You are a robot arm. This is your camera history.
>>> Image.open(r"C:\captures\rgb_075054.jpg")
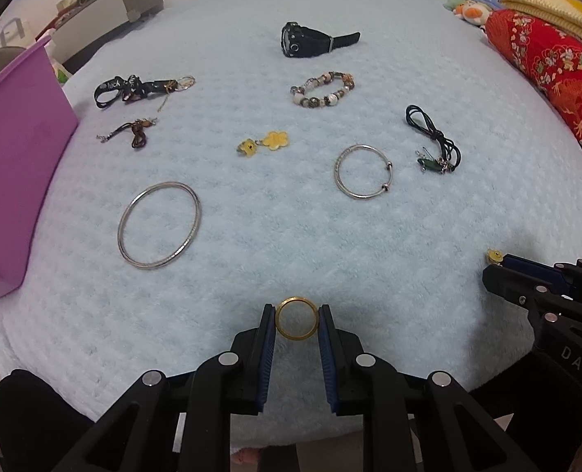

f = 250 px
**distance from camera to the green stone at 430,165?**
17.2 centimetres

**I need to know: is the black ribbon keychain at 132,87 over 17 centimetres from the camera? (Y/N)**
Y

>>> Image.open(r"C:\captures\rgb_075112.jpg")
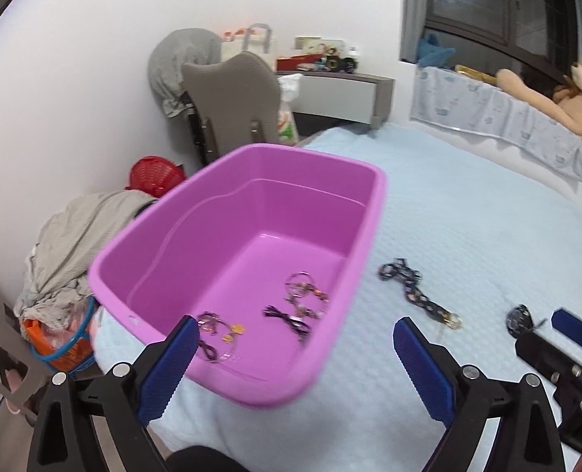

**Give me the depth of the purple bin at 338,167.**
38.5 centimetres

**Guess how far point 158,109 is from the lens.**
106.4 centimetres

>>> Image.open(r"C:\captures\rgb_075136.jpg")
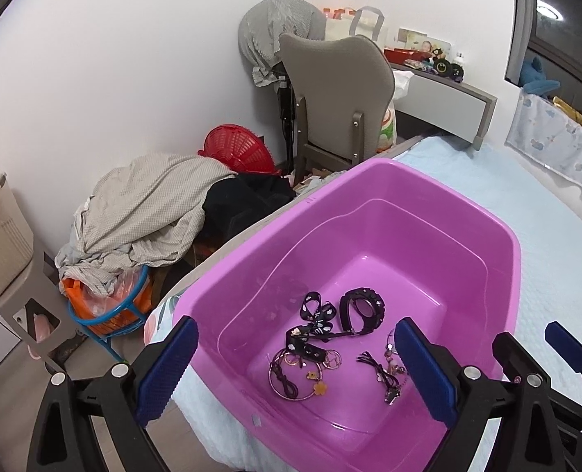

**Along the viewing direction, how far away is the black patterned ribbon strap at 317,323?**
33.5 centimetres

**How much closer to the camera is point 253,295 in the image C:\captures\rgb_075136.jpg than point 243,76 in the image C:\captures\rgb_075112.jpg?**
44.1 centimetres

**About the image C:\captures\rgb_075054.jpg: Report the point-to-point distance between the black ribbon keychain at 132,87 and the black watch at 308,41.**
25.3 centimetres

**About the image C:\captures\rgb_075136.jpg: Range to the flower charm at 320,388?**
28.8 centimetres

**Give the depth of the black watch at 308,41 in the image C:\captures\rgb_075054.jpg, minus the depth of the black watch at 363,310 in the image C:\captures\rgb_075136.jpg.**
-11.2 centimetres

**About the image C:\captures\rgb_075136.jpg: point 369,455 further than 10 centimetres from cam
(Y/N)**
Y

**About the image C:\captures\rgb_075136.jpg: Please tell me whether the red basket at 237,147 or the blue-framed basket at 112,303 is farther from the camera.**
The red basket

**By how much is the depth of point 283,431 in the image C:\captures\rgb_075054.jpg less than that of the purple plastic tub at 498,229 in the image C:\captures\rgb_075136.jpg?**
14.1 centimetres

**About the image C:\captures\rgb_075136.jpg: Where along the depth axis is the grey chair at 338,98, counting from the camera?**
74.3 centimetres

